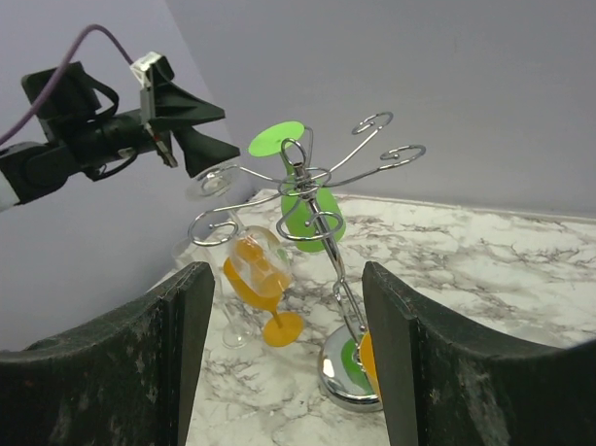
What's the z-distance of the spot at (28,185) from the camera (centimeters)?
42 cm
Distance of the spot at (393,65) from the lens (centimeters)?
69 cm
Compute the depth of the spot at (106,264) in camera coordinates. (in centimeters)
86 cm
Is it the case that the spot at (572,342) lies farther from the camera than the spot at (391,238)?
No
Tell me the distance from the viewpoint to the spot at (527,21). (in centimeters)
54 cm
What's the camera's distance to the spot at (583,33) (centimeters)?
51 cm
